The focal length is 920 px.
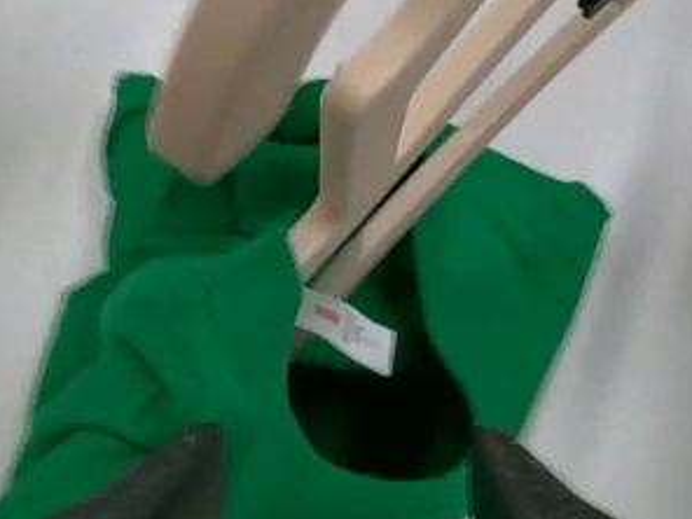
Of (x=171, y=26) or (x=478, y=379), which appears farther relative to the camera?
(x=171, y=26)

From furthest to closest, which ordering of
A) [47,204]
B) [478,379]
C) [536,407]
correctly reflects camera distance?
[47,204]
[536,407]
[478,379]

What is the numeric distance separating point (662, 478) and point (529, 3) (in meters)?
0.25

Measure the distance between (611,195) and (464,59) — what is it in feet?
0.78

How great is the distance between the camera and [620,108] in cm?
45.1

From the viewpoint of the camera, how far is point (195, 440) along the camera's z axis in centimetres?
13.5

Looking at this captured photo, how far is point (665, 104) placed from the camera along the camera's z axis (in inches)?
17.77

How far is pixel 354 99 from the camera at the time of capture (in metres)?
0.17

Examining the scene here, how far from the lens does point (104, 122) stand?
451 mm

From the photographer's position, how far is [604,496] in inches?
15.38

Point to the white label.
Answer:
(347, 333)

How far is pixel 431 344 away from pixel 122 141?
161 mm

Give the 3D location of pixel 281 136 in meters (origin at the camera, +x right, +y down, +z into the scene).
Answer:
(-0.029, -0.054, 0.418)

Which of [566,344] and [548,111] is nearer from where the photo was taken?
[566,344]

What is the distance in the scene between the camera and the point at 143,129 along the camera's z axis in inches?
16.39

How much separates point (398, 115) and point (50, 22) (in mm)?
337

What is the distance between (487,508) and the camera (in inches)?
4.79

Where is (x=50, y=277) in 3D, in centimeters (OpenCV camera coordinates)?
(-13.6, 0.9, 42.7)
